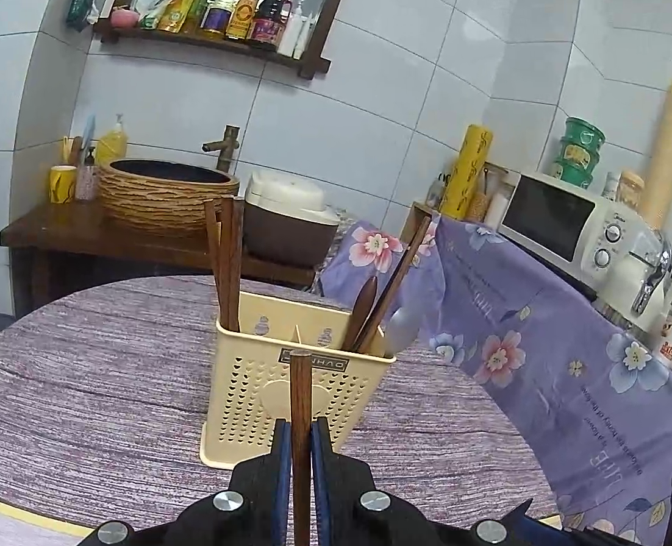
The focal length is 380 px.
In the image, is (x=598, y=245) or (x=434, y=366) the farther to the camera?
(x=598, y=245)

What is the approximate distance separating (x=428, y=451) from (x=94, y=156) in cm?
116.0

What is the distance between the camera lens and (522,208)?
42.76 inches

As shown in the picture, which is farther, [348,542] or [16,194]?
[16,194]

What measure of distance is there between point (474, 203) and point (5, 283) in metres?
1.49

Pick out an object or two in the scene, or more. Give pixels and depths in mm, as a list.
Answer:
- cream perforated utensil holder (239, 393): 273 mm
- wooden spoon (364, 303): 333 mm
- purple floral cloth (574, 352): 718 mm
- round table (56, 401): 291 mm
- rice cooker (288, 217): 813 mm
- basin (167, 194): 760 mm

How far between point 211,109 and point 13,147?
641 millimetres

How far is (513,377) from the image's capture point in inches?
32.16

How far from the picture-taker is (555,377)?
732 mm

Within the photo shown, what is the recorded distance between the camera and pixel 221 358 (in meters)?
0.26

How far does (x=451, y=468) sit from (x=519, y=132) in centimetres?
127.0

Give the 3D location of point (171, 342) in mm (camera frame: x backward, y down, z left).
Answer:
(-458, 88, 219)

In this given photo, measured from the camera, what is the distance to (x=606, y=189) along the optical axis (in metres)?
1.00

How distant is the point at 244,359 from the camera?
26.1cm

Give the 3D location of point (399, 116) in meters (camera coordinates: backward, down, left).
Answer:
(-1.310, -0.592, -0.242)

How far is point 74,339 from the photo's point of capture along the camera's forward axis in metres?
0.39

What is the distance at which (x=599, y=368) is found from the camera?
0.65 m

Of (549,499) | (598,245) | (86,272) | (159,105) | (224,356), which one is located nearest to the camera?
(224,356)
